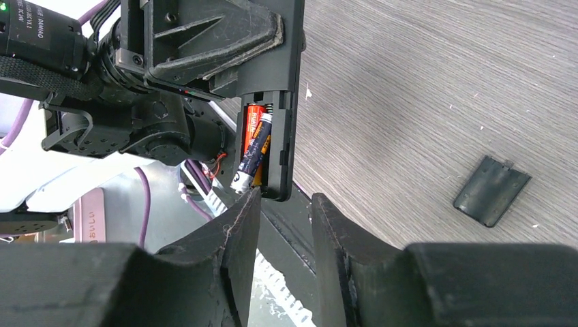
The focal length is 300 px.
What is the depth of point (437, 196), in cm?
29.1
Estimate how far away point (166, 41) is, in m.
0.175
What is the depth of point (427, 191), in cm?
29.6
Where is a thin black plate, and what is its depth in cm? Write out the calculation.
Location: (496, 183)
Opposite edges: (472, 218), (509, 165)
Size in pixels = √((509 - 472)² + (218 - 165)²) = 65 px
Real size ≈ 5.7 cm
Distance from the camera = focal length · real size / size in pixels = 300 · 5.7 / 65 = 26.3 cm
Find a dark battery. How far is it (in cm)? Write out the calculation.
Location: (257, 149)
Opposite edges: (237, 192), (271, 117)
Size in pixels = √((271 - 237)² + (192 - 117)²) = 82 px
Real size ≈ 4.2 cm
Distance from the camera = focal length · real size / size in pixels = 300 · 4.2 / 82 = 15.4 cm
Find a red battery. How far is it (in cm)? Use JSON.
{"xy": [255, 110], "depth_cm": 15.8}
